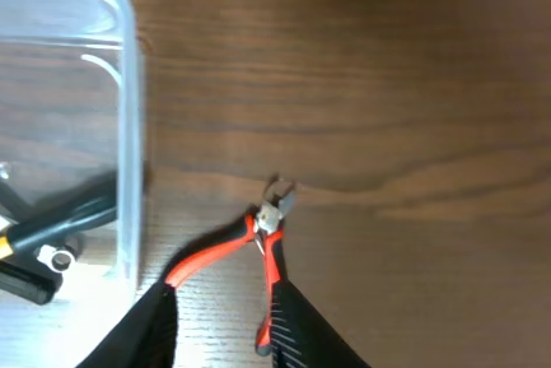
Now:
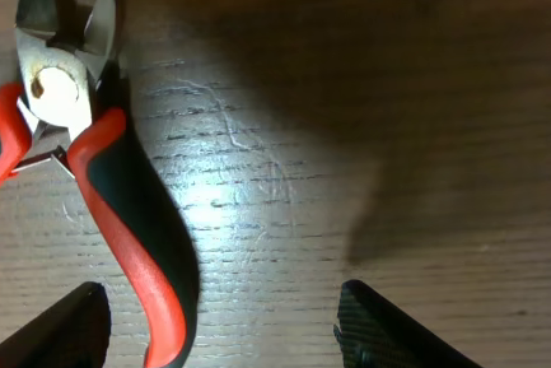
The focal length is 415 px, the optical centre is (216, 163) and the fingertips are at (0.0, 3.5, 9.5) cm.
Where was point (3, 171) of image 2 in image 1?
[243, 242]
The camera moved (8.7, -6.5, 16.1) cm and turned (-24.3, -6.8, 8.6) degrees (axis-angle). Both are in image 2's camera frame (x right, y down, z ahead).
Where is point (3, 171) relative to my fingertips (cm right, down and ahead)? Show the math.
In image 1: (243, 242)
Lens distortion: small
With the camera's turn undone = (243, 242) rotated by (24.3, 6.8, -8.6) degrees = (293, 54)
Parallax in x = 293 - 3 = 290 px
Pixels from centre = 293 - 216 = 77 px
Depth = (focal length * move right - pixels from centre * move ahead) / parallax = (415 * 8.7 - 77 * 16.1) / 290 = (3610.5 - 1239.7) / 290 = 2370.8 / 290 = 8.2 cm
Right of the camera = (x - centre x) * depth / focal length = (3 - 216) * 8.2 / 415 = -4.2 cm
Down from the camera = (y - centre y) * depth / focal length = (171 - 163) * 8.2 / 415 = 0.2 cm
Offset = (right, down, depth) - fingertips = (-4.2, 0.2, 8.2) - (0.0, 3.5, 9.5) = (-4.2, -3.3, -1.3) cm
Between the fingers? no
